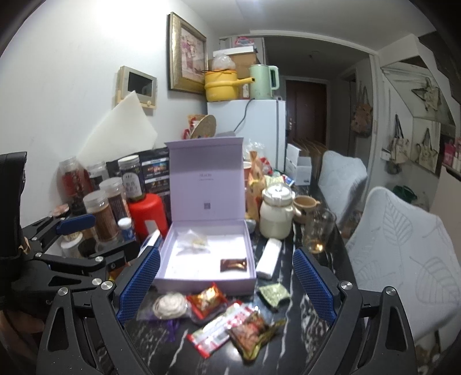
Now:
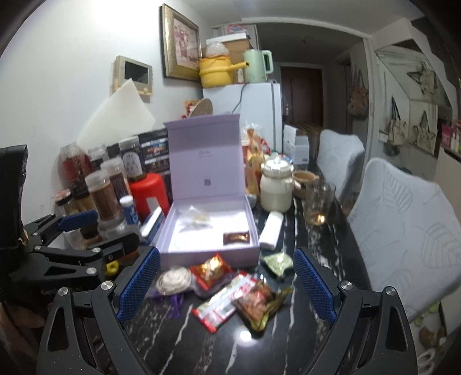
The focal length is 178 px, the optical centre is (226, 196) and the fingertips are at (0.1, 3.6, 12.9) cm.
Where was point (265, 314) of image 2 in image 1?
[257, 344]
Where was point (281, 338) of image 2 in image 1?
[271, 366]
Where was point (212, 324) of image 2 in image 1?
[206, 350]
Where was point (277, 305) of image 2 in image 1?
[269, 335]
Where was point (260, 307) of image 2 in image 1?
[253, 338]
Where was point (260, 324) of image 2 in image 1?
[251, 354]
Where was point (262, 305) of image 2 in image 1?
[255, 337]
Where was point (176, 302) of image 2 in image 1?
[172, 326]
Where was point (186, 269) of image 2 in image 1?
[182, 296]
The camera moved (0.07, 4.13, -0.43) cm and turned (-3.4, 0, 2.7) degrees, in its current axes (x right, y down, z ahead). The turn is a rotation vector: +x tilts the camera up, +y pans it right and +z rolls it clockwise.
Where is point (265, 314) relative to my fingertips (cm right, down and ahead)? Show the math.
In image 1: (257, 344)
Lens distortion: too large to triangulate
Depth by eye ≈ 23.2 cm
Right of the camera ≈ 6.1 cm
Down from the camera ≈ 18.6 cm
Offset = (right, down, depth) − fingertips = (6.1, 18.6, 23.2) − (0.1, 3.6, 12.9) = (6.0, 15.0, 10.3) cm
Would the fingertips close on that exact spot? no
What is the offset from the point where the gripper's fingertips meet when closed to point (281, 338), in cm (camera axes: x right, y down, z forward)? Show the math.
In image 1: (271, 366)
Lens distortion: too large to triangulate
Depth by eye ≈ 21.2 cm
Right of the camera ≈ 9.0 cm
Down from the camera ≈ 23.1 cm
Offset = (right, down, depth) − fingertips = (9.0, 23.1, 21.2) − (0.1, 3.6, 12.9) = (8.9, 19.5, 8.3) cm
Would the fingertips close on that exact spot? no
